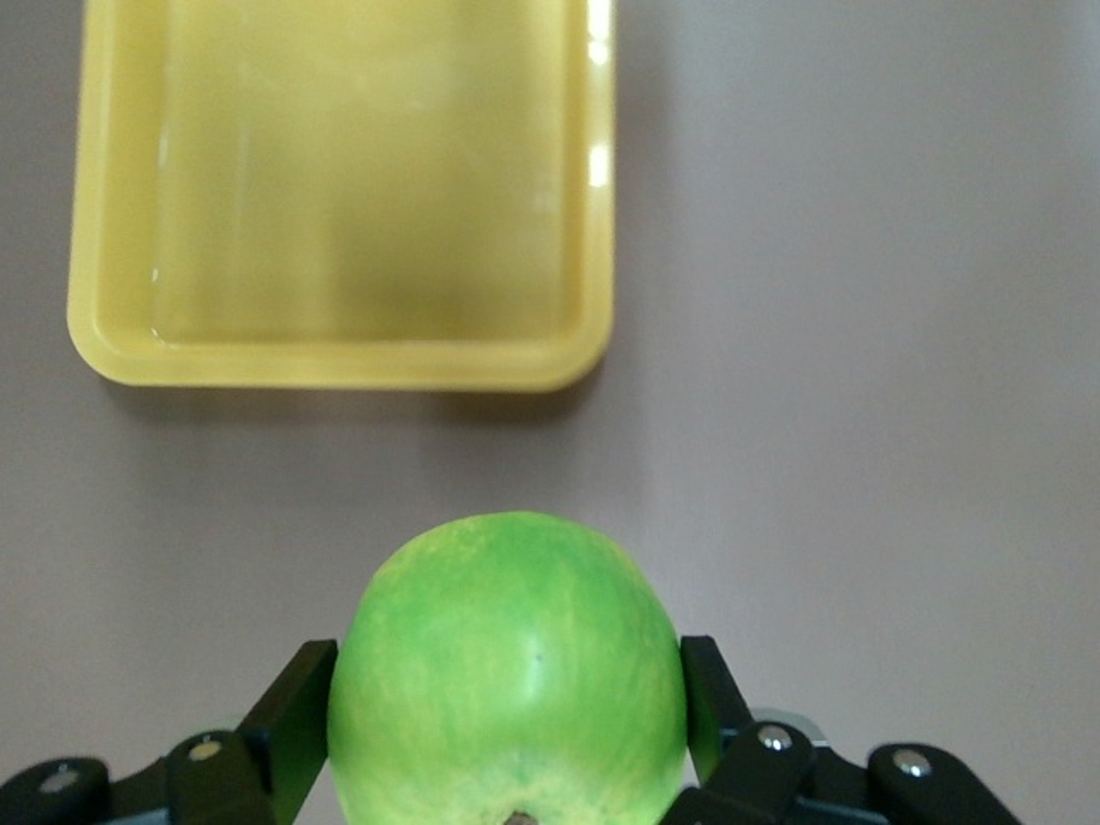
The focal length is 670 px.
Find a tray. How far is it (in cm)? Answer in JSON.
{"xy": [344, 354], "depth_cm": 31.1}
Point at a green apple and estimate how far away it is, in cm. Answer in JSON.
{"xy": [509, 660], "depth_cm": 12.1}
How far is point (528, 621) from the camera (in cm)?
12.5
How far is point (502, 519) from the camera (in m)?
0.150
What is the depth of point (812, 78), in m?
0.343
